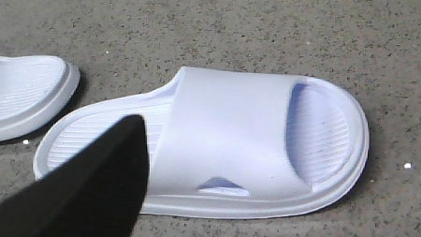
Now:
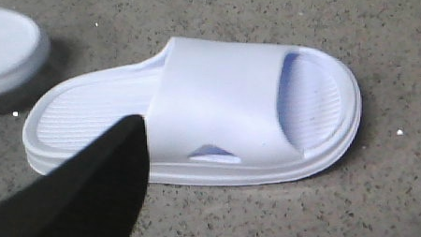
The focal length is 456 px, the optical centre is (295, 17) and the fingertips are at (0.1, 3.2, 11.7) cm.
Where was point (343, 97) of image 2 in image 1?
[350, 129]
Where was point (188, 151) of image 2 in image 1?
[197, 183]
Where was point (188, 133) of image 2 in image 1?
[197, 165]
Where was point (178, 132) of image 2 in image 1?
[187, 164]
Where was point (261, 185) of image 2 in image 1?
[269, 219]
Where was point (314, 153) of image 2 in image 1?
[322, 186]
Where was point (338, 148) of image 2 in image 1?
[346, 182]
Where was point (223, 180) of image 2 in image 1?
[231, 213]
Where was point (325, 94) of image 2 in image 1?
[332, 125]
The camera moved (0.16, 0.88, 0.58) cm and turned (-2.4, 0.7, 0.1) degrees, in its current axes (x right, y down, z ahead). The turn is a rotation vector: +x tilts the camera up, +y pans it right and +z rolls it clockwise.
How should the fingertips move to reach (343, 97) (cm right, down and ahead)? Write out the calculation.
Match in image 1: (350, 129)
Lens distortion: small
With the camera's turn undone = (350, 129) rotated by (2.4, -0.7, -0.1) degrees = (344, 109)
Disparity in y = 109 - 97 = 12 px
Pixels from centre = 109 - 17 = 92 px
Depth = (focal length * move down - pixels from centre * move ahead) / disparity = (456 * 0.88 - 92 * 0.58) / 12 = (401.28 - 53.36) / 12 = 347.92 / 12 = 29.0 cm
Right of the camera = (x - centre x) * depth / focal length = (343 - 295) * 29.0 / 456 = 3.1 cm
Down from the camera = (y - centre y) * depth / focal length = (97 - 17) * 29.0 / 456 = 5.1 cm
Offset = (right, down, depth) - fingertips = (3.1, 5.1, 29.0) - (0.1, 3.2, 11.7) = (3.0, 1.9, 17.3) cm
Between the fingers? no
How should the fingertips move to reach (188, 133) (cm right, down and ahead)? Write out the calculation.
Match in image 1: (197, 165)
Lens distortion: small
With the camera's turn undone = (197, 165) rotated by (2.4, -0.7, -0.1) degrees = (193, 145)
Disparity in y = 145 - 133 = 12 px
Pixels from centre = 145 - 17 = 128 px
Depth = (focal length * move down - pixels from centre * move ahead) / disparity = (456 * 0.88 - 128 * 0.58) / 12 = (401.28 - 74.24) / 12 = 327.04 / 12 = 27.3 cm
Right of the camera = (x - centre x) * depth / focal length = (188 - 295) * 27.3 / 456 = -6.4 cm
Down from the camera = (y - centre y) * depth / focal length = (133 - 17) * 27.3 / 456 = 6.9 cm
Offset = (right, down, depth) - fingertips = (-6.4, 6.9, 27.3) - (0.1, 3.2, 11.7) = (-6.5, 3.7, 15.6) cm
Between the fingers? no
